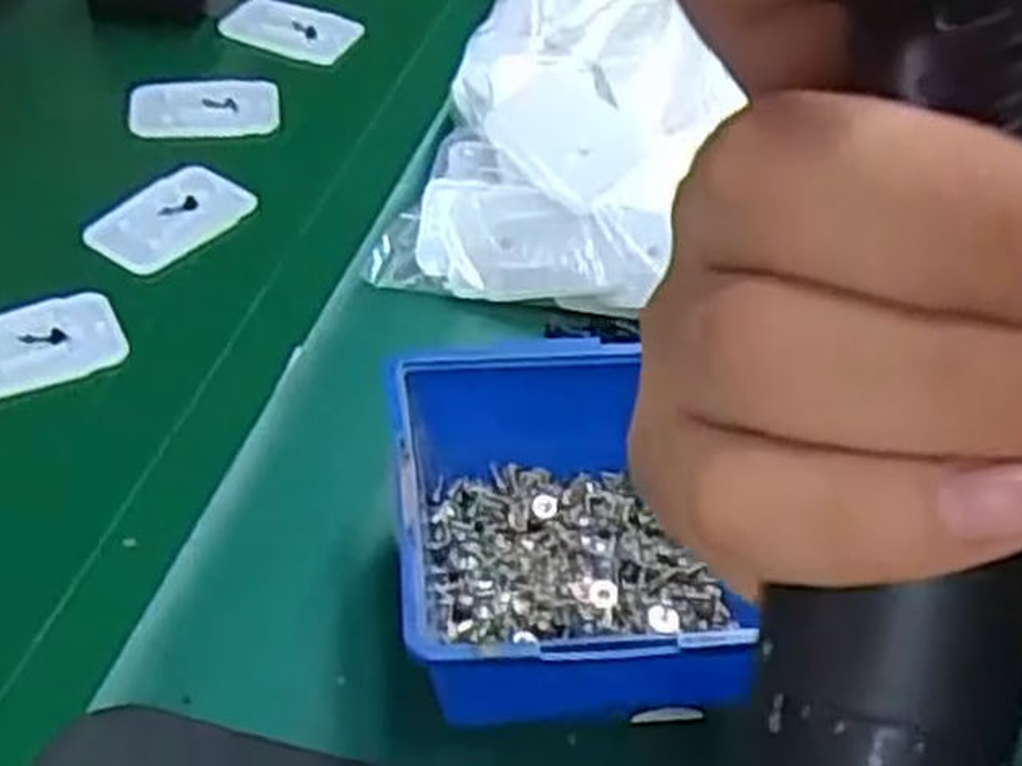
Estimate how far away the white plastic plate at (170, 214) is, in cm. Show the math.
Edge pixels: (105, 257), (233, 181)
Real span ≈ 6.4 cm
Span in the image = sqrt((233 - 105)^2 + (257 - 181)^2) = 149 px
Focal length ≈ 1200 px
Distance from the camera = focal length * real span / span in the image = 1200 * 6.4 / 149 = 51.5 cm
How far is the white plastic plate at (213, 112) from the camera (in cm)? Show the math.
Edge pixels: (127, 111), (280, 107)
Real span ≈ 7.3 cm
Span in the image = sqrt((280 - 127)^2 + (111 - 107)^2) = 153 px
Distance from the camera = focal length * real span / span in the image = 1200 * 7.3 / 153 = 57.3 cm
